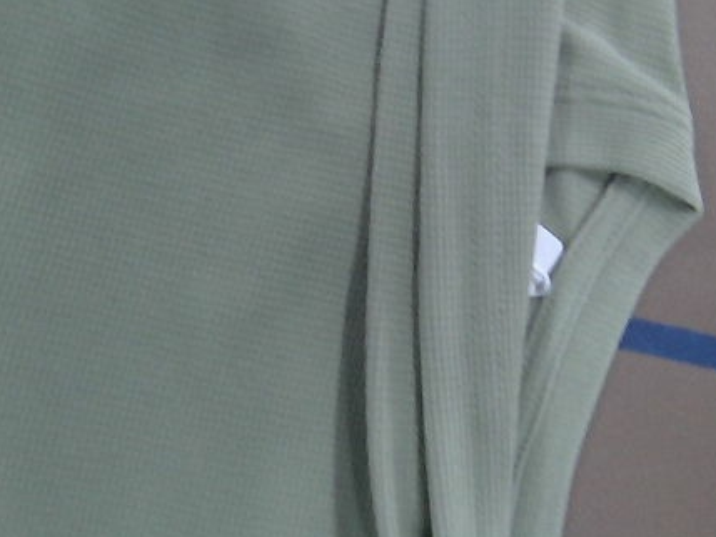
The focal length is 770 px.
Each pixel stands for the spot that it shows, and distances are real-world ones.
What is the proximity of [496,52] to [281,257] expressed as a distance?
3.27 inches

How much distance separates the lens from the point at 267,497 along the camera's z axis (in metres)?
0.205

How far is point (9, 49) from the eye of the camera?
0.681 ft

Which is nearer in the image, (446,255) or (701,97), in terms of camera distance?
(446,255)

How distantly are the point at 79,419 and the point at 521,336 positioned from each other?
0.121 meters

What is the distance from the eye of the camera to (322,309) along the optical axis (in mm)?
209

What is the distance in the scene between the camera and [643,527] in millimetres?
220

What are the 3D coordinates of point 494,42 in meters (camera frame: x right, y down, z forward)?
(0.038, -0.063, 0.217)

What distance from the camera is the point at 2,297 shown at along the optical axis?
0.664ft

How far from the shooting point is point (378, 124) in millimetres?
213

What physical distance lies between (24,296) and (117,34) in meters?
0.074

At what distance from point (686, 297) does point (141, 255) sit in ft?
0.511

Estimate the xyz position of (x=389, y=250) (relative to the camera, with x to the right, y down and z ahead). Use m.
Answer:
(0.009, -0.005, 0.209)

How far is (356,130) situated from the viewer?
21.4cm

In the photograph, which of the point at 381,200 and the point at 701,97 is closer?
the point at 381,200

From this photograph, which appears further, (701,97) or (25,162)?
(701,97)

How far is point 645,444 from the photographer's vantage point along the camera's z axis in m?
0.221

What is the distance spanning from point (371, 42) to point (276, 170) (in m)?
0.046

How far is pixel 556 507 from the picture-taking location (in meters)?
0.217

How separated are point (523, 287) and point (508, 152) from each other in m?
0.038

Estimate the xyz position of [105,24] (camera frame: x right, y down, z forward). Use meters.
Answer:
(-0.068, -0.066, 0.211)
